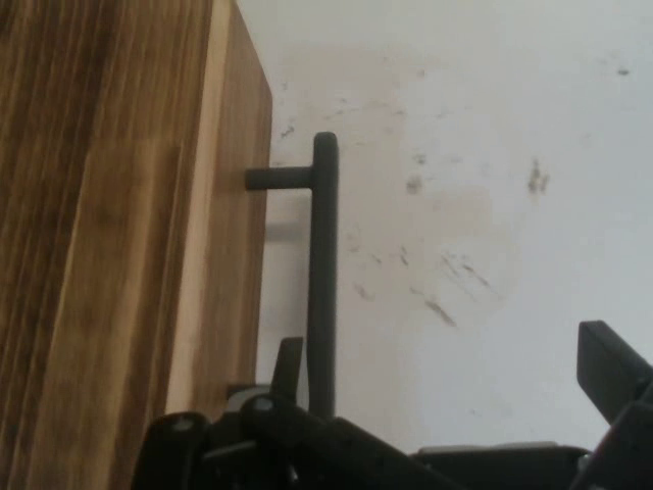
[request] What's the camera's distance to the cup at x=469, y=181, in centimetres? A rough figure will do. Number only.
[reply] no cup in this image
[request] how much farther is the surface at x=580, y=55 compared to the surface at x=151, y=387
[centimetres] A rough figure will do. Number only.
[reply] 18
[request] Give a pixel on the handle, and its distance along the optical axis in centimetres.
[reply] x=323, y=264, 33 centimetres
